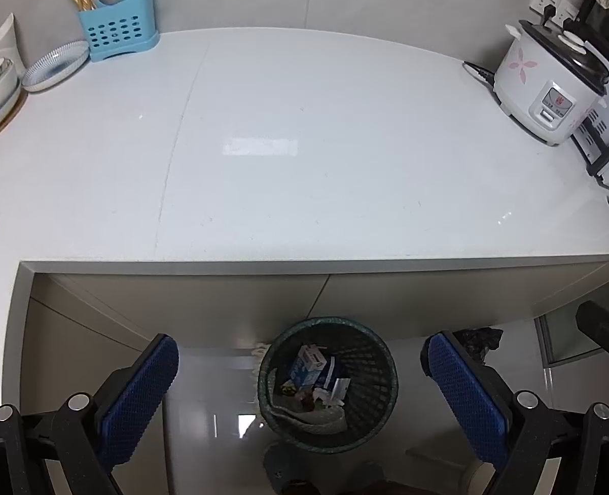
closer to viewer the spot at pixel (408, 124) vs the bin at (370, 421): The spot at pixel (408, 124)
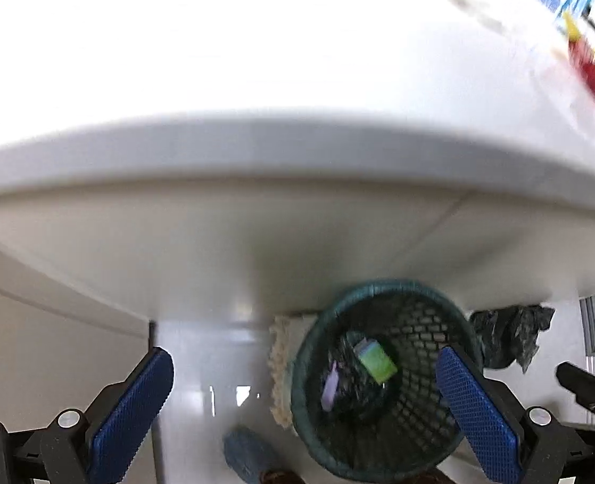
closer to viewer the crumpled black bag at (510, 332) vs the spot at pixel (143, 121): The spot at pixel (143, 121)
